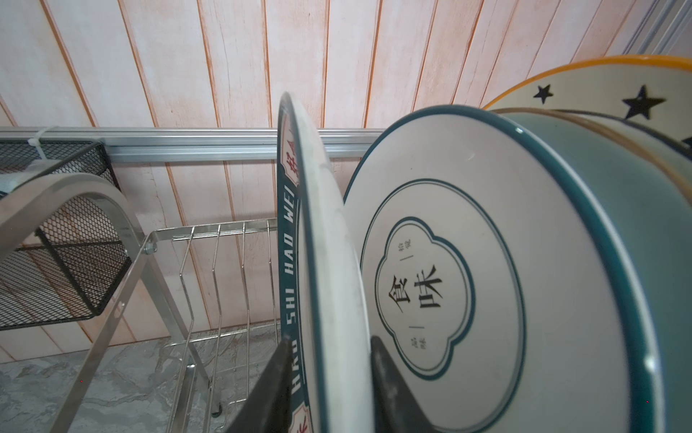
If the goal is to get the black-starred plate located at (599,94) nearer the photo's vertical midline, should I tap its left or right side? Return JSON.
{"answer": "right"}
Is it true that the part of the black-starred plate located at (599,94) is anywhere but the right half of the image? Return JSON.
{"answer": "no"}
